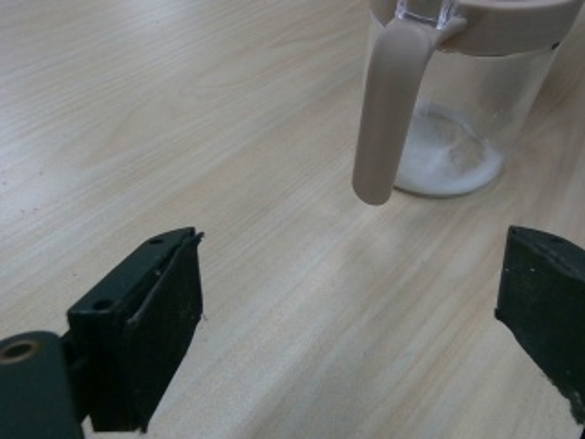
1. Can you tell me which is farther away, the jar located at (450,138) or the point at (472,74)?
In this photo, of the jar located at (450,138) and the point at (472,74), the more distant one is the jar located at (450,138).
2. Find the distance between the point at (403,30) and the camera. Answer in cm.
The point at (403,30) is at a depth of 12.1 cm.
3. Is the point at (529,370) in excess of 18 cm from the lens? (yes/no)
no
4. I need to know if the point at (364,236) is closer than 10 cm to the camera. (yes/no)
no
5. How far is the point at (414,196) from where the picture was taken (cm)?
The distance between the lens and the point at (414,196) is 19.7 cm.
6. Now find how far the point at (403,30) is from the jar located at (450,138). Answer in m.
In the real scene, the jar located at (450,138) and the point at (403,30) are separated by 0.063 m, point to point.
